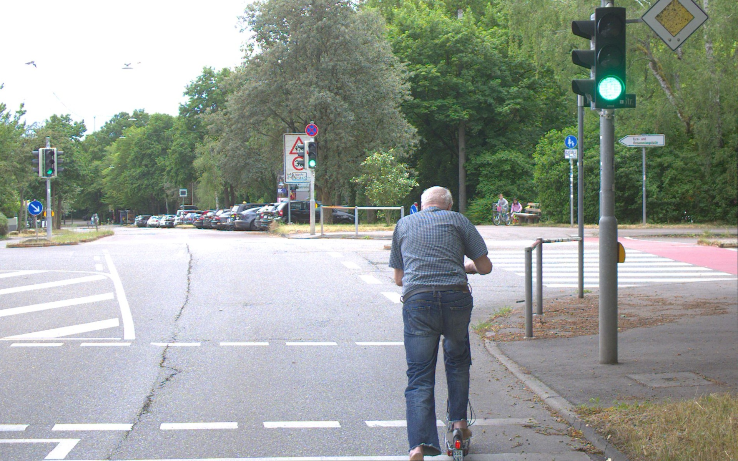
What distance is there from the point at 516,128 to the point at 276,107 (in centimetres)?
1469

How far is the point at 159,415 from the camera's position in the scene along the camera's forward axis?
31.0 ft

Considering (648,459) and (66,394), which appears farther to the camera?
(66,394)

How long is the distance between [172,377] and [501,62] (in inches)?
1989

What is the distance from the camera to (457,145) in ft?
208

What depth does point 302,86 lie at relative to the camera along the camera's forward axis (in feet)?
166

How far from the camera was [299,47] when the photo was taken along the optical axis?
51051 mm

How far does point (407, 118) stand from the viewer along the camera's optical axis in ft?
172

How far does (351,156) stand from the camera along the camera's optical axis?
52302mm

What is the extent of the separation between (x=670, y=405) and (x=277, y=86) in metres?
43.0

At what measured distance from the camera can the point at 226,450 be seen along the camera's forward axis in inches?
318

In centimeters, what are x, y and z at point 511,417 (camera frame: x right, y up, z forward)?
(104, -137, 946)

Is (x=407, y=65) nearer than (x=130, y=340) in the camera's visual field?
No

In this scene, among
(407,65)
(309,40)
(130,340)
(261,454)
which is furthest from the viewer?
(407,65)

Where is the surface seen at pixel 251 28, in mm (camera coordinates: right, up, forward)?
(-4677, 7974, 53514)

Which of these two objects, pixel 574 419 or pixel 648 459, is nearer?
pixel 648 459

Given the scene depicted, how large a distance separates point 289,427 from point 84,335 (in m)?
5.87

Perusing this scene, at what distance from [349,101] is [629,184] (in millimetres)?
12272

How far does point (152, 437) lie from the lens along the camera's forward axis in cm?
858

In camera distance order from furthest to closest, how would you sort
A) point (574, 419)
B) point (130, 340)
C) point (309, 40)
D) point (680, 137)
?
point (309, 40) > point (680, 137) > point (130, 340) > point (574, 419)

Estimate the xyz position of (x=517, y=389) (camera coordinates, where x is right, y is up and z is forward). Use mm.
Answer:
(1217, -1319, 10653)

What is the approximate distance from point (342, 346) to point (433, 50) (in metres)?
48.8

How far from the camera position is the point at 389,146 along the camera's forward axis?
50993 mm
